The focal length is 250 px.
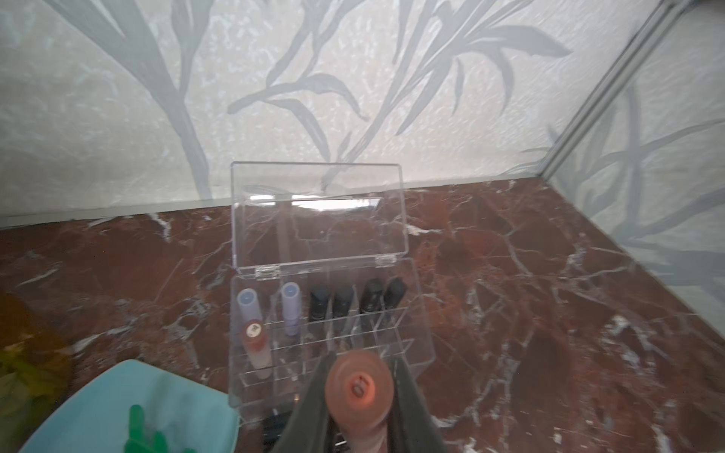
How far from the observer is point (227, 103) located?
1.144ft

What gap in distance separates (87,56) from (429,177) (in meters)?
0.558

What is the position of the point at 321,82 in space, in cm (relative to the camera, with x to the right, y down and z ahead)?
(-5.7, -19.6, 37.2)

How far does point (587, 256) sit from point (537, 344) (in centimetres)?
25.4

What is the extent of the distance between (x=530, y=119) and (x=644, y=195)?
0.899 feet

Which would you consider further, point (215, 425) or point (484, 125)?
point (484, 125)

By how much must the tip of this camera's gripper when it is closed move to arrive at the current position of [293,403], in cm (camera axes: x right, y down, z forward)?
(-6.6, 11.2, 15.2)

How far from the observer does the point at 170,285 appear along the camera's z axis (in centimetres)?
30.9

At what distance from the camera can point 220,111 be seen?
352 mm

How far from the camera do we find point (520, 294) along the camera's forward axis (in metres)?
0.397

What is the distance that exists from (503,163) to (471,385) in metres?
0.532

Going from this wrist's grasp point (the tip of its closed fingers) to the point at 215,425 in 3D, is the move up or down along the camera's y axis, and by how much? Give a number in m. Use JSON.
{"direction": "down", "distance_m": 0.119}

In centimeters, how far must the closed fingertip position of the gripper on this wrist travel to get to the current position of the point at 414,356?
23.9

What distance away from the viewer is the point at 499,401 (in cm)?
28.9

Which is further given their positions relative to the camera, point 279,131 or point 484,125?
point 484,125

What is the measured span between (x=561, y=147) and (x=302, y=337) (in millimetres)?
751

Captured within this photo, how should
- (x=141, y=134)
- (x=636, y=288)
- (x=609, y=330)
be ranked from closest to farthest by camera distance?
(x=141, y=134) < (x=609, y=330) < (x=636, y=288)

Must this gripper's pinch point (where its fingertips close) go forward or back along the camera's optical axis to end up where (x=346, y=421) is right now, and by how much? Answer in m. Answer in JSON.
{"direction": "back", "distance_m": 0.031}

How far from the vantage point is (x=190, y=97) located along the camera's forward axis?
1.083 ft

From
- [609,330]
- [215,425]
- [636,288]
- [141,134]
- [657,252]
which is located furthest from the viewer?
[657,252]

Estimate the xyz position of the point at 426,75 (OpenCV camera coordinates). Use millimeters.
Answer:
(108, -232, 421)

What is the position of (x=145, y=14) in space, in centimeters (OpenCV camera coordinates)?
(-22.7, -20.8, 26.7)

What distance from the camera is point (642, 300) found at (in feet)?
1.424

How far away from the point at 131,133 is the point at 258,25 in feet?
0.697

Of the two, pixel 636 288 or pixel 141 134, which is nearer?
pixel 141 134

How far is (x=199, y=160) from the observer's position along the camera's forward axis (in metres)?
0.387

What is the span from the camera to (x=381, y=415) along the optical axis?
0.212 ft
